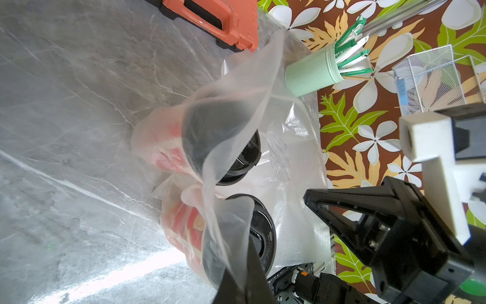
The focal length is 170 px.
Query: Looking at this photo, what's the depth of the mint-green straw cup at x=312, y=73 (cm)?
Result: 50.2cm
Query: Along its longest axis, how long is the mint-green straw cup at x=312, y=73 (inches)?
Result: 6.0in
